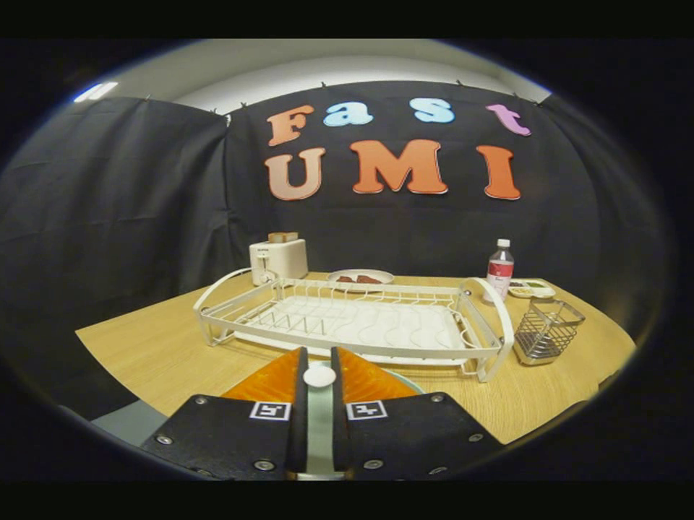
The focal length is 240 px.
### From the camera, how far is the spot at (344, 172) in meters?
Around 0.873 m.

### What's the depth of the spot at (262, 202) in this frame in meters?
Its depth is about 0.997 m.

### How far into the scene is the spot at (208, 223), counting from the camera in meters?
Estimated at 0.916 m.

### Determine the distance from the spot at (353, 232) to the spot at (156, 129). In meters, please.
Straight line: 1.047 m.

